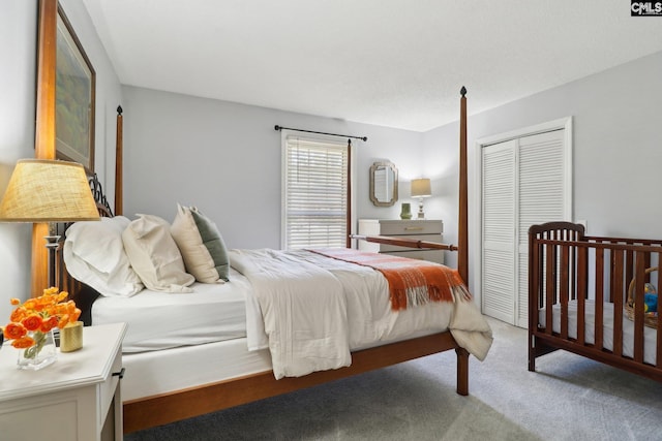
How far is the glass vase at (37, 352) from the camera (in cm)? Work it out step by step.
Edges: (18, 367), (55, 344)
Actual size ≈ 11.8 cm
Apparent size = √((55 - 18)² + (367 - 344)²) = 44 px
Focal length ≈ 340 px
Distance = focal length · actual size / apparent size = 340 · 11.8 / 44 = 91.2 cm
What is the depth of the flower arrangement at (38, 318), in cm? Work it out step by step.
Edges: (10, 342), (67, 292)
Actual size ≈ 20.4 cm
Apparent size = √((67 - 10)² + (342 - 292)²) = 76 px
Distance = focal length · actual size / apparent size = 340 · 20.4 / 76 = 91.3 cm
